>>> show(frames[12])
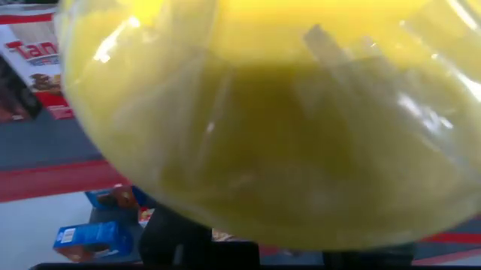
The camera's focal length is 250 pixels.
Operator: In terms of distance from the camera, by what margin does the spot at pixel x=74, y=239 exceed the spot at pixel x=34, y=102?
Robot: ~0.204 metres
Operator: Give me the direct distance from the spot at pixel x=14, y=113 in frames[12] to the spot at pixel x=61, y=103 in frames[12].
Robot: ~0.070 metres
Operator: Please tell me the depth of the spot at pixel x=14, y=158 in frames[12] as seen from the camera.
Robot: ~0.291 metres
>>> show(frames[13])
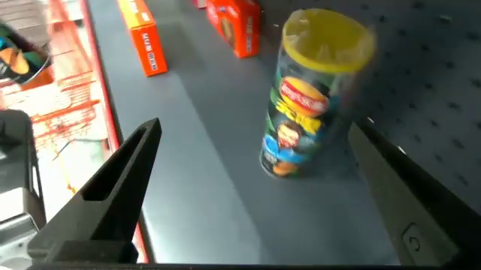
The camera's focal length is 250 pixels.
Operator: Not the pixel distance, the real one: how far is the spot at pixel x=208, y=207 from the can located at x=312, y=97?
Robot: ~0.198 metres
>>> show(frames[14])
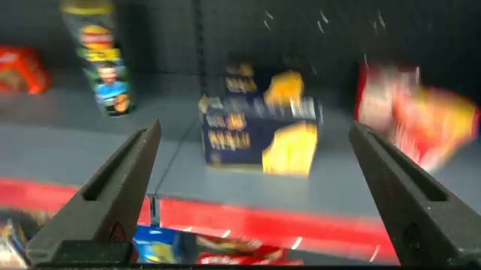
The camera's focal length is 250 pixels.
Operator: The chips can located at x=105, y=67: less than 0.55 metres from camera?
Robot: yes
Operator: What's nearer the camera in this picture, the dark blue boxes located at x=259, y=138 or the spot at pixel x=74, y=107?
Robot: the dark blue boxes located at x=259, y=138
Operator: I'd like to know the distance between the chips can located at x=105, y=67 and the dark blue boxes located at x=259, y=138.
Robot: ~0.306 metres
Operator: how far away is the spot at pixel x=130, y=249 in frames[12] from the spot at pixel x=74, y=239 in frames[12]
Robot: ~0.129 metres
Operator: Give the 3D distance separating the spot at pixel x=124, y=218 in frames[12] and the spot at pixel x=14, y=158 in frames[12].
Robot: ~0.402 metres
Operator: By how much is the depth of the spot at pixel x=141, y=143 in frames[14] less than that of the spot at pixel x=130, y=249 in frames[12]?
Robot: 0.498 metres
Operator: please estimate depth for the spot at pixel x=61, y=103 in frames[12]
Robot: ~0.310 metres
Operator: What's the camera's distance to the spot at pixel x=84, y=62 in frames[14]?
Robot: ~0.423 metres
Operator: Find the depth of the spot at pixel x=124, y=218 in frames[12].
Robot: ~0.644 metres
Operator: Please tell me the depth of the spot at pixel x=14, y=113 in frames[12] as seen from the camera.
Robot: ~0.317 metres
